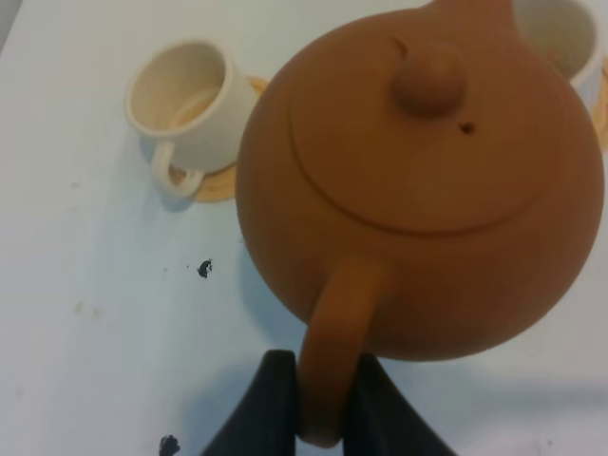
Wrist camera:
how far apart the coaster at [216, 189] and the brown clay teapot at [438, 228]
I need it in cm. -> About 17.9cm.
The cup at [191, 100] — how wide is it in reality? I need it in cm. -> Somewhere near 4.9cm.
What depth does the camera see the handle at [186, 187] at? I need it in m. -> Looks like 0.269m.
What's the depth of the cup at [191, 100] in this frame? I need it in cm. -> I'd estimate 29.3cm.
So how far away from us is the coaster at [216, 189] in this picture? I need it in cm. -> About 27.5cm from the camera.
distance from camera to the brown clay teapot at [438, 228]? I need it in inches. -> The depth is 4.4in.
